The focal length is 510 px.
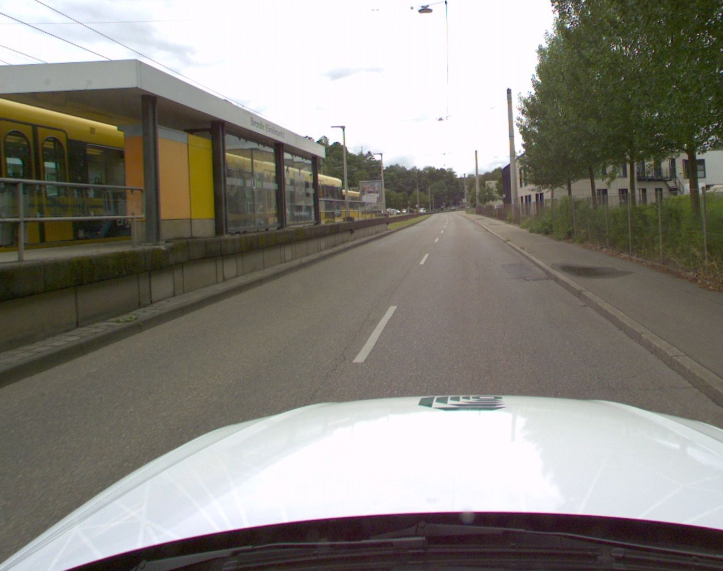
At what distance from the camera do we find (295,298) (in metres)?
9.12

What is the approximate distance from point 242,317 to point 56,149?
5.65 meters

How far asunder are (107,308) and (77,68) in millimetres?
3578

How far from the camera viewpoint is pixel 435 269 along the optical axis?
42.0 feet

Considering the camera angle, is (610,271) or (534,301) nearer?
(534,301)

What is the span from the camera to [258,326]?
7.11 meters

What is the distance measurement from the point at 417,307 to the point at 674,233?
630 centimetres

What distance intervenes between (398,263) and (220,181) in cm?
538

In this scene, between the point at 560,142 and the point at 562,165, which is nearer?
the point at 560,142

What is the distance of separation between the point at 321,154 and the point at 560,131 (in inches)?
348

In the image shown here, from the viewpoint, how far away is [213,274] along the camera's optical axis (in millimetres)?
10492

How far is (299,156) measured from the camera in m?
16.0

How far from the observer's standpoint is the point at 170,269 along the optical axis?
907 centimetres

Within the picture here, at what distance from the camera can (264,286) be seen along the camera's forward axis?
35.6ft

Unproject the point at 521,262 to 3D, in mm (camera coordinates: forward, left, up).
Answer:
(13415, -4359, 587)

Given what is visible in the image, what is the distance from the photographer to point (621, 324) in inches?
237

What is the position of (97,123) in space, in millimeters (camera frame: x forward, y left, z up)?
(11242, 5293, 3334)

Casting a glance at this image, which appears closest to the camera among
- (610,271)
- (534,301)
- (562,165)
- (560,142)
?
(534,301)

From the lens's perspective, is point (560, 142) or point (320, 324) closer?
point (320, 324)

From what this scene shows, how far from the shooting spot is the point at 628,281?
8.54m

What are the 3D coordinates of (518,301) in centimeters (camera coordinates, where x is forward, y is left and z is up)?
(791, -251, -27)

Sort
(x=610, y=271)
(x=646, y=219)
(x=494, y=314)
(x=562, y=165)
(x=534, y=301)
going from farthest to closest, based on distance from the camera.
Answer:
1. (x=562, y=165)
2. (x=646, y=219)
3. (x=610, y=271)
4. (x=534, y=301)
5. (x=494, y=314)

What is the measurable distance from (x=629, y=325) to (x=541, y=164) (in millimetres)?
18748
